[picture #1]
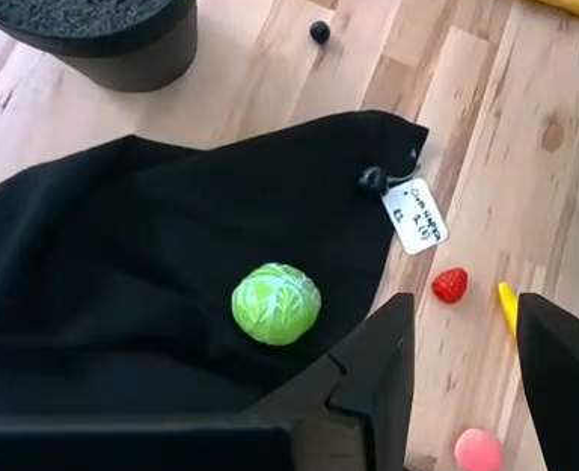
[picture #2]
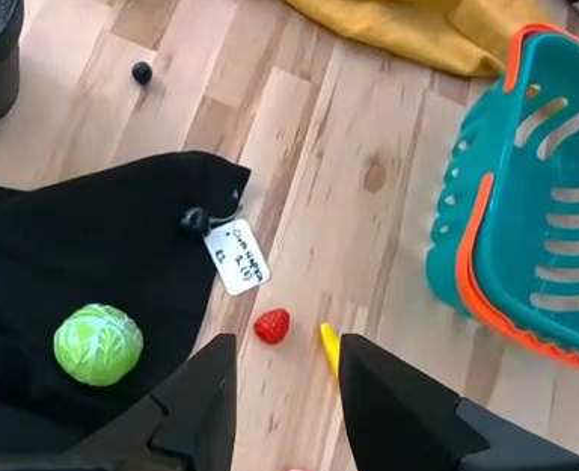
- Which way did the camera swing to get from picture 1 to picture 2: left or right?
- right
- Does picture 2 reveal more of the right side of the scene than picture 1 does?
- yes
